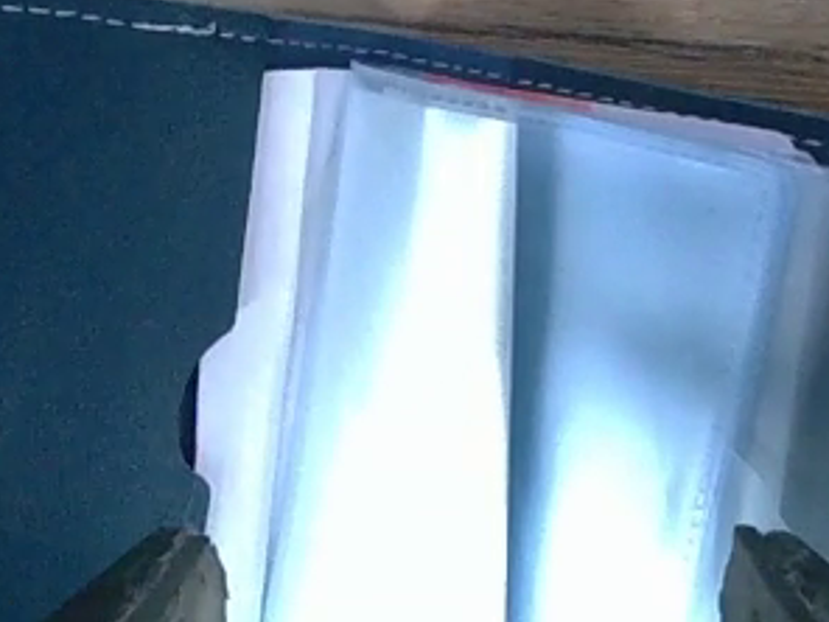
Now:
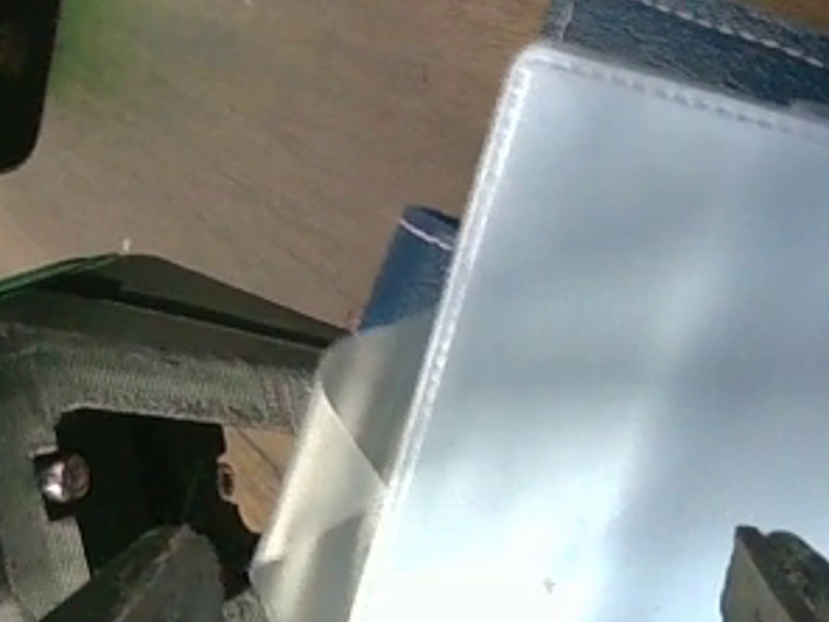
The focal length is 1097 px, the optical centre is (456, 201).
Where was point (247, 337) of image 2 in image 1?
moved
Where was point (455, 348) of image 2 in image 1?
moved
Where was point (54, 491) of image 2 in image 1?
out of view
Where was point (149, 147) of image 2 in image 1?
out of view
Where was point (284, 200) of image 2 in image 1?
out of view
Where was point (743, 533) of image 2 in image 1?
on the gripper
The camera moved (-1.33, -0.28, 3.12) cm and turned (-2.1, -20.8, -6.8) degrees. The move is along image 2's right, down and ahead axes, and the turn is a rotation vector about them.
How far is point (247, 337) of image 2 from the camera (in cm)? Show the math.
Match in image 1: it moved, so can't triangulate
Estimated depth ~ 15.6 cm
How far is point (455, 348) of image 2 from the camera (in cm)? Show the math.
Match in image 1: it moved, so can't triangulate
Estimated depth ~ 11.7 cm
